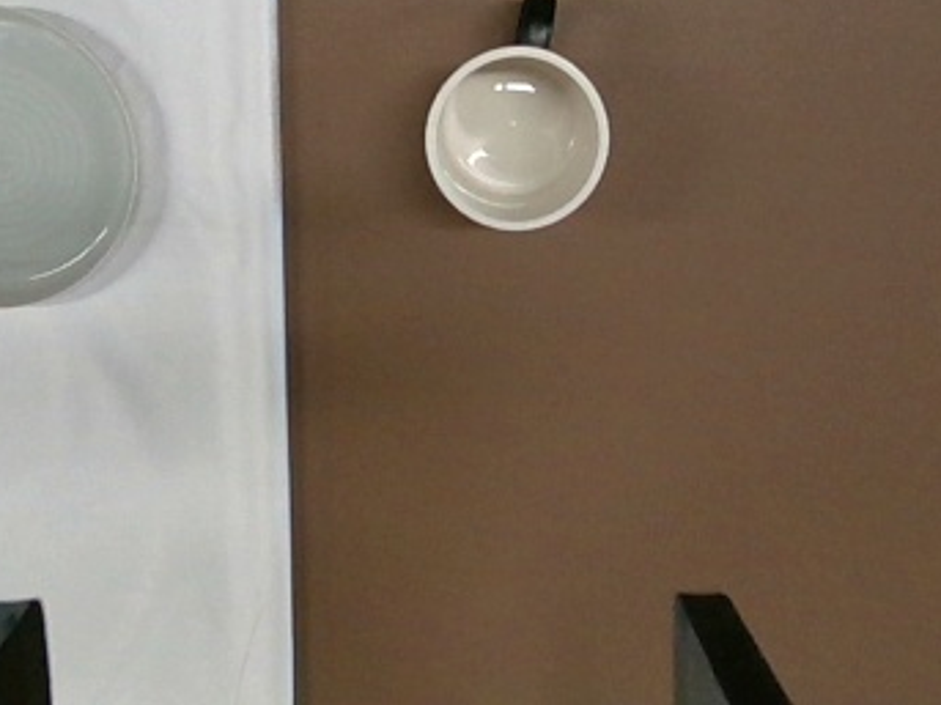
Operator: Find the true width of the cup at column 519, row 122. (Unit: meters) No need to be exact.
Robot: Around 0.10m across.
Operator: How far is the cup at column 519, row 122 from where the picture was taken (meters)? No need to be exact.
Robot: 0.63m from the camera.
